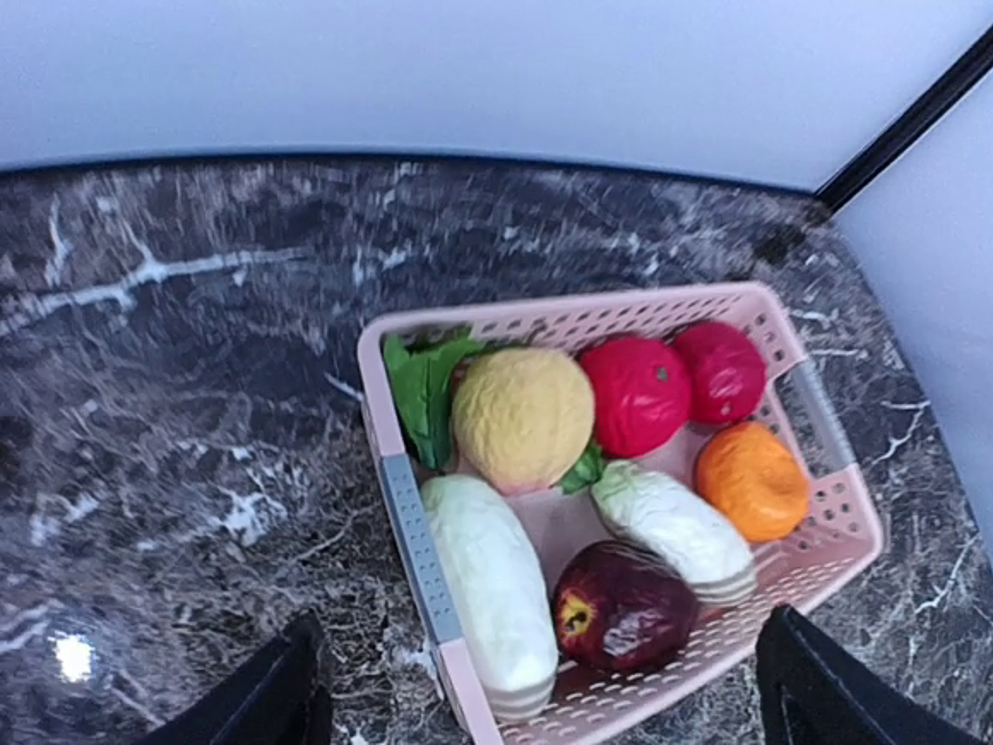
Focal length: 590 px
1. Does a move to the right take the gripper toward the white radish seen at (648,509)? (Y/N)
Y.
2. To withdraw sideways from the pink basket seen at (805,566), should the gripper move to the left or to the right?
Left.
